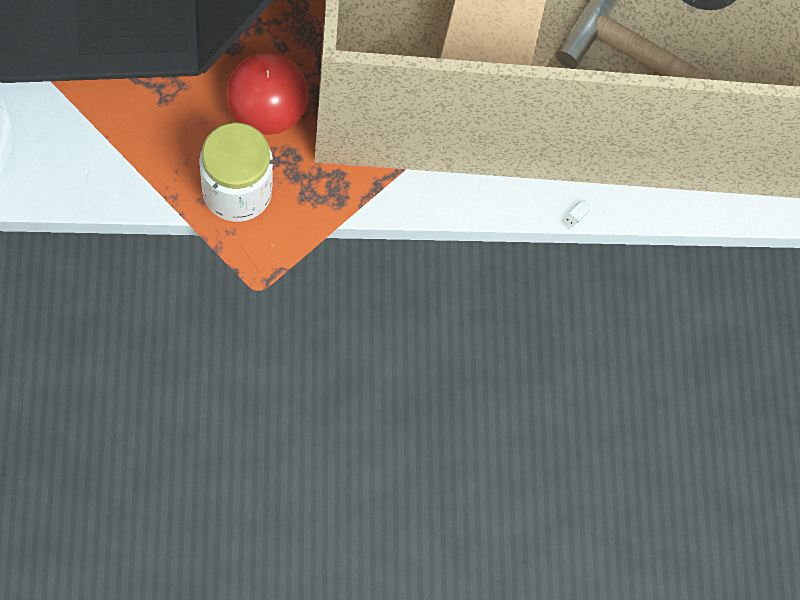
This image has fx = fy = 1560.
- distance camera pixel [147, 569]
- Approximately 2.1m
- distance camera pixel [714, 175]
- Approximately 1.6m
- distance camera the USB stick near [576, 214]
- Approximately 1.6m
